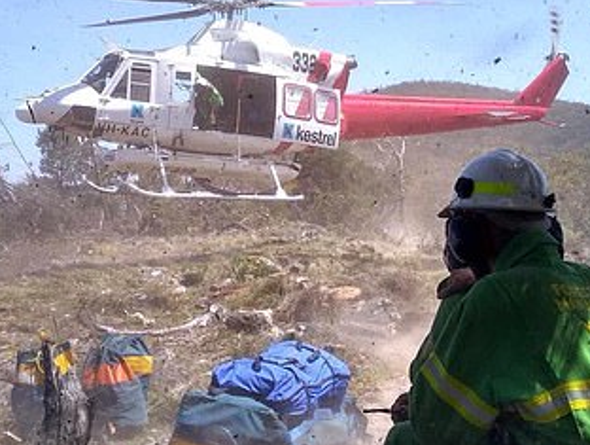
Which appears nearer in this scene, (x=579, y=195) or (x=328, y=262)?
(x=328, y=262)

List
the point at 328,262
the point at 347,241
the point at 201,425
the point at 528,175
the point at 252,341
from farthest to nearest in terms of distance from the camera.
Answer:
the point at 347,241 → the point at 328,262 → the point at 252,341 → the point at 201,425 → the point at 528,175

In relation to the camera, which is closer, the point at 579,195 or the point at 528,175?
the point at 528,175

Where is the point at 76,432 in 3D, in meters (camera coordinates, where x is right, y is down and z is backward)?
(-1.01, 0.96, -4.06)

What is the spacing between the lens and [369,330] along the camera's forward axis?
27.8 feet

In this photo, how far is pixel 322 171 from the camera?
52.2ft

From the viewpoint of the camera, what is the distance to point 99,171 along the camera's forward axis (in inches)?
502

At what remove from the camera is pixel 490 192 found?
2574 millimetres

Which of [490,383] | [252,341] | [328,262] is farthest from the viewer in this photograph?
[328,262]

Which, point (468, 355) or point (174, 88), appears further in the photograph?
point (174, 88)

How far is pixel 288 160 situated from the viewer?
13.0 meters

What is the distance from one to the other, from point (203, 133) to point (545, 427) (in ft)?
32.1

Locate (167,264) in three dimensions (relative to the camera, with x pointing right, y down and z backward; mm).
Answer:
(-1621, 523, -11123)

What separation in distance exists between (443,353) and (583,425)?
1.19 feet

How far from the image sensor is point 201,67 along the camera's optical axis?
37.6ft

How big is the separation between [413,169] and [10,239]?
27.5ft

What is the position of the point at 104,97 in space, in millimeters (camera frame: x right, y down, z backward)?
(-2411, -1584, -10979)

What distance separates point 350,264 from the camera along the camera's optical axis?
10594mm

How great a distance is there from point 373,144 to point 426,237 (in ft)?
14.9

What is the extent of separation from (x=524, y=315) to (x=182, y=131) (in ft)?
31.6

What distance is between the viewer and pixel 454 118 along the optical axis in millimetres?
13348

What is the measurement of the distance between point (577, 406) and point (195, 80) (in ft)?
32.0

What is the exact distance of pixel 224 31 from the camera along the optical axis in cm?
1175
